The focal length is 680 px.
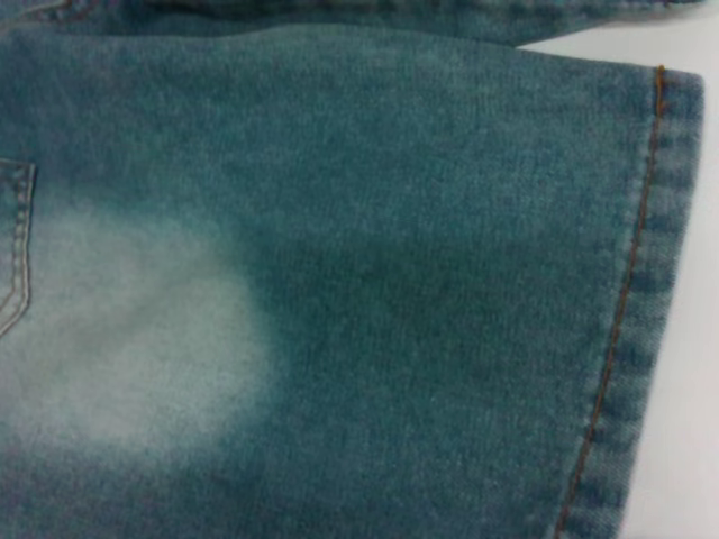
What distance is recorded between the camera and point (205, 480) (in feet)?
0.78

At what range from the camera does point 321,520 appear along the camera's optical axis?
0.22 m

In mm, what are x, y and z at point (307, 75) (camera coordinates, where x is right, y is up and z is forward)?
(-23, 76, 265)

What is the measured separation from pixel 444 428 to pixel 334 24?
161 mm

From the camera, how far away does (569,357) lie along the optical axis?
8.43 inches

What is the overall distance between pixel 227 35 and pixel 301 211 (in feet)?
0.29

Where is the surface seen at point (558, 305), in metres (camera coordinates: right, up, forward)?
(0.061, -0.011, 0.219)

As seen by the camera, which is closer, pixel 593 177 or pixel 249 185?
pixel 593 177

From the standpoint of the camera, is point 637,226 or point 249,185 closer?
point 637,226

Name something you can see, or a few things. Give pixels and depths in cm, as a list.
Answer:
- hem (652, 292): 21.2 cm
- white table (691, 450): 19.9 cm
- shorts (427, 282): 23.4 cm

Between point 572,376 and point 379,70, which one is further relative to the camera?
point 379,70

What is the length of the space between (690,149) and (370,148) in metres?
0.11

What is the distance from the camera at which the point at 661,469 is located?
0.654ft

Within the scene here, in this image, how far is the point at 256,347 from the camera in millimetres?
246

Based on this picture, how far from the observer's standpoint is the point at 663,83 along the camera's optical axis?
229 millimetres

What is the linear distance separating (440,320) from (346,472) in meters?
0.06

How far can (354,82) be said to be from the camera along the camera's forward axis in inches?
10.25

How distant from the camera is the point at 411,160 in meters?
0.25
